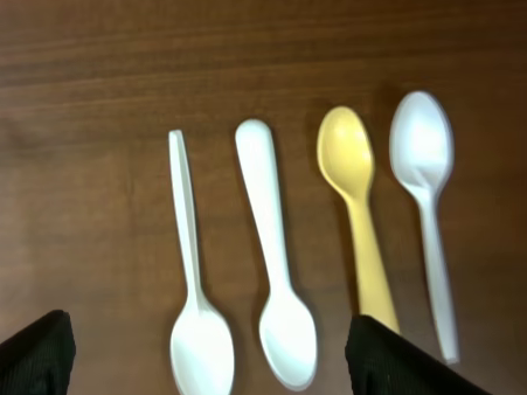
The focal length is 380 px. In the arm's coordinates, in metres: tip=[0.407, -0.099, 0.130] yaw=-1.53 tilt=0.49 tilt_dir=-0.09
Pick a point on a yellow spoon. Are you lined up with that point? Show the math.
Yellow spoon: at (344, 147)
Where the gripper would land: (194, 261)
Gap right in the picture ≈ 0.090 m
Gap up in the picture ≈ 0.068 m
Picture right, in the arm's axes = (cos(yaw), sin(yaw)) = (cos(-1.53), sin(-1.53)) = (0.041, -0.999)
Picture up, in the arm's axes = (-sin(yaw), cos(yaw)) = (0.999, 0.041)
Move = gap right × picture right + gap up × picture up = 0.090 × (0.041, -0.999) + 0.068 × (0.999, 0.041) = (0.072, -0.087) m
New position = tip + move = (0.407, -0.099) + (0.072, -0.087) = (0.479, -0.186) m
Length of the move = √(0.072² + (-0.087)²) = 0.113 m
Lined up (within 0.02 m)? 0.113 ≥ 0.02, so no
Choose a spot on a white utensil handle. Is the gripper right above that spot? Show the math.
White utensil handle: at (255, 146)
Where the gripper would land: (194, 261)
Gap right in the picture ≈ 0.037 m
Gap up in the picture ≈ 0.071 m
Picture right, in the arm's axes = (cos(yaw), sin(yaw)) = (cos(-1.53), sin(-1.53)) = (0.041, -0.999)
Picture up, in the arm's axes = (-sin(yaw), cos(yaw)) = (0.999, 0.041)
Move = gap right × picture right + gap up × picture up = 0.037 × (0.041, -0.999) + 0.071 × (0.999, 0.041) = (0.072, -0.034) m
New position = tip + move = (0.407, -0.099) + (0.072, -0.034) = (0.479, -0.133) m
Length of the move = √(0.072² + (-0.034)²) = 0.080 m
Lined up (within 0.02 m)? 0.080 ≥ 0.02, so no
